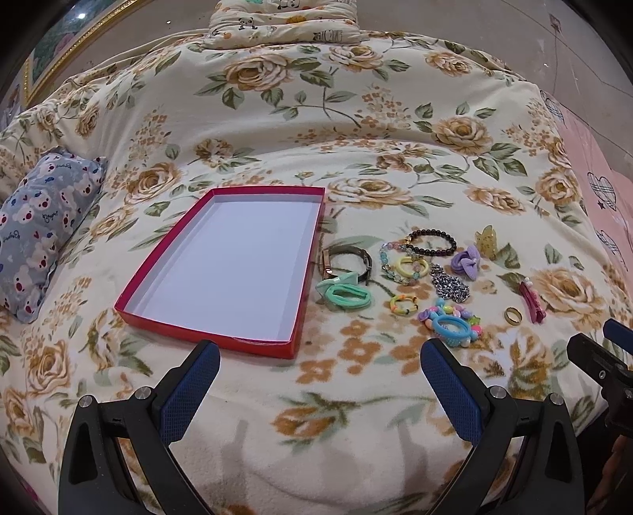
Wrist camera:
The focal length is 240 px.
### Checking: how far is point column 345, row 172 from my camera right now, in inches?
~18.4 in.

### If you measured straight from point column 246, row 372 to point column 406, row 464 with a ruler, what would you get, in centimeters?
~14.5 cm.

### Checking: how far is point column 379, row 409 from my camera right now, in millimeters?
~152 mm.

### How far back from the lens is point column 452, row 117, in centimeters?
~51.1 cm.

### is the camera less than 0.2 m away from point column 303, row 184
No.

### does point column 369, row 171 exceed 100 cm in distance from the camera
No.

